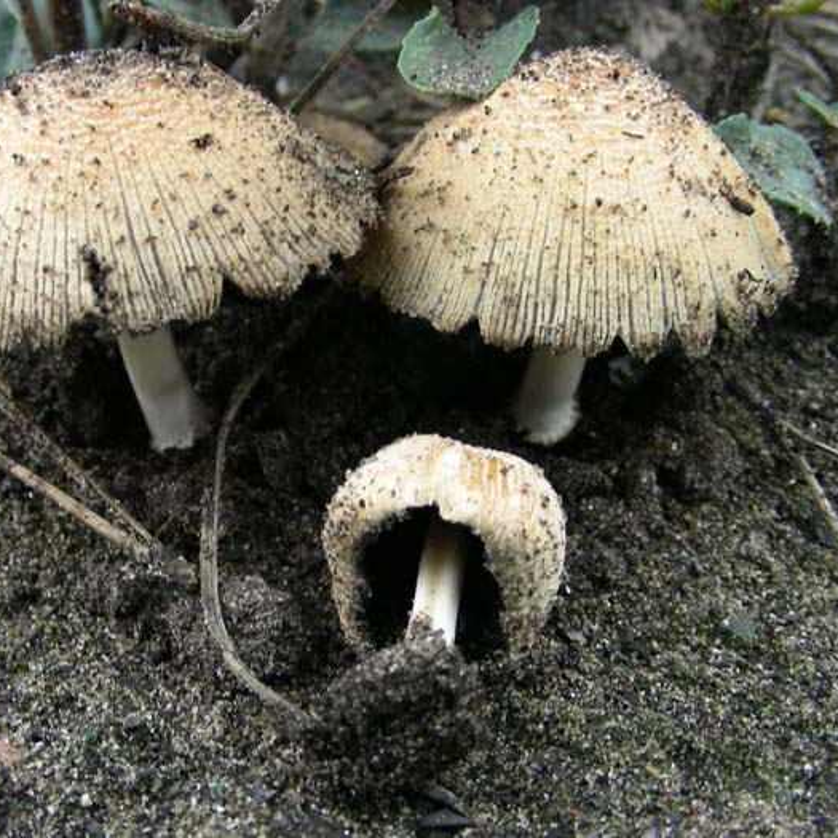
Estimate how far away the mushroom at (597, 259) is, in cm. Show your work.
Endpoints: (451, 108), (700, 356)
Actual span ≈ 5.0 cm
Span in pixels = sqrt((700 - 451)^2 + (356 - 108)^2) = 351 px
Focal length ≈ 1230 px
Distance from the camera = focal length * actual span / span in pixels = 1230 * 5.0 / 351 = 17.5 cm
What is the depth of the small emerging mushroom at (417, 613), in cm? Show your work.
Endpoints: (428, 433), (428, 778)
Actual span ≈ 3.7 cm
Span in pixels = 778 - 433 = 345 px
Distance from the camera = focal length * actual span / span in pixels = 1230 * 3.7 / 345 = 13.2 cm
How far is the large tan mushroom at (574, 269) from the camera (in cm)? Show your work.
Endpoints: (452, 108), (699, 356)
Actual span ≈ 5.0 cm
Span in pixels = sqrt((699 - 452)^2 + (356 - 108)^2) = 350 px
Distance from the camera = focal length * actual span / span in pixels = 1230 * 5.0 / 350 = 17.6 cm
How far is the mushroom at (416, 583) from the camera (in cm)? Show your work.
Endpoints: (421, 433), (421, 777)
Actual span ≈ 3.7 cm
Span in pixels = 777 - 433 = 344 px
Distance from the camera = focal length * actual span / span in pixels = 1230 * 3.7 / 344 = 13.2 cm
